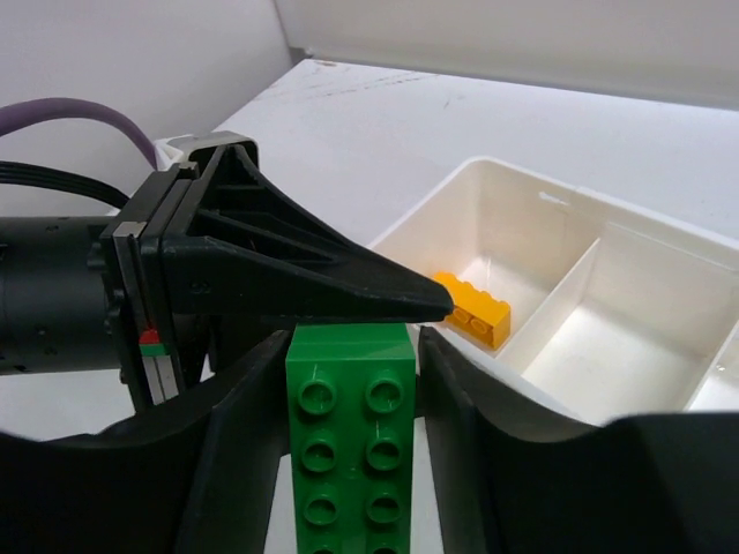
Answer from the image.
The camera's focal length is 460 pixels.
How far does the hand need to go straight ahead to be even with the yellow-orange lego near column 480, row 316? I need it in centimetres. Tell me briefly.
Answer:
Roughly 10.1 centimeters.
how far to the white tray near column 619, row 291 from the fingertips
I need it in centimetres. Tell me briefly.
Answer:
Roughly 24.0 centimeters.
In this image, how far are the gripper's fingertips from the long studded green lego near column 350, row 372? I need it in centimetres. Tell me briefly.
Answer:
Approximately 4.0 centimeters.
